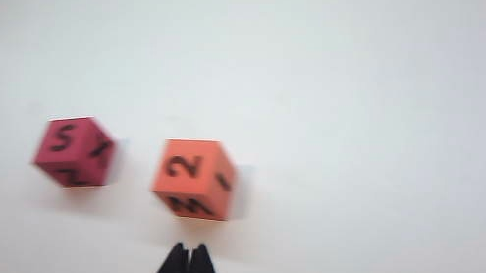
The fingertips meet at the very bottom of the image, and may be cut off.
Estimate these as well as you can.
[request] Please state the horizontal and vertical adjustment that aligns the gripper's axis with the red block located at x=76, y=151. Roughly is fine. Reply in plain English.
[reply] You'd move 144 millimetres left and 187 millimetres down.
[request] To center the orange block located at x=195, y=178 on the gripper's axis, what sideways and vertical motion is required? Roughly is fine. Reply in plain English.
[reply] Move 26 millimetres left and 170 millimetres down.
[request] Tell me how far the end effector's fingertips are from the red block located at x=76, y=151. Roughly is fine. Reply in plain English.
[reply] Around 353 millimetres, I'd say.
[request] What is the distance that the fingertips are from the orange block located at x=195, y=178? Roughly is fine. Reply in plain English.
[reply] Estimated at 270 millimetres.
